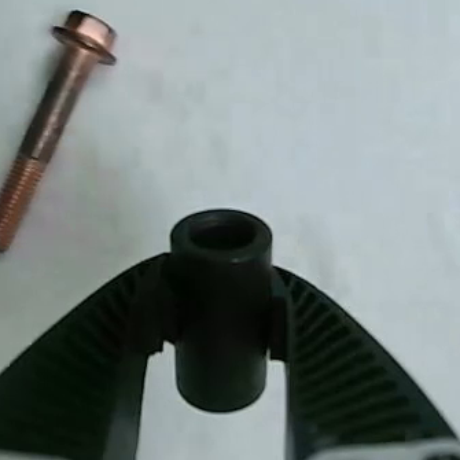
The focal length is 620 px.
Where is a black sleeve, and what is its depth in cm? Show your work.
Pixel: (223, 368)
Endpoints: (224, 210), (232, 410)
Apparent size = √((232 − 224)² + (410 − 210)²) = 200 px
True size ≈ 4.4 cm
Distance from the camera = focal length × true size / apparent size = 620 × 4.4 / 200 = 13.6 cm
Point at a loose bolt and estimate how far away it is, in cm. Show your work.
Pixel: (50, 131)
Endpoints: (15, 238), (94, 17)
Apparent size = √((94 − 15)² + (238 − 17)²) = 235 px
True size ≈ 7.0 cm
Distance from the camera = focal length × true size / apparent size = 620 × 7.0 / 235 = 18.5 cm
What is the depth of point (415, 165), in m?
0.190
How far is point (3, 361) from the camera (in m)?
0.182
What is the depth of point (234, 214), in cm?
13.2
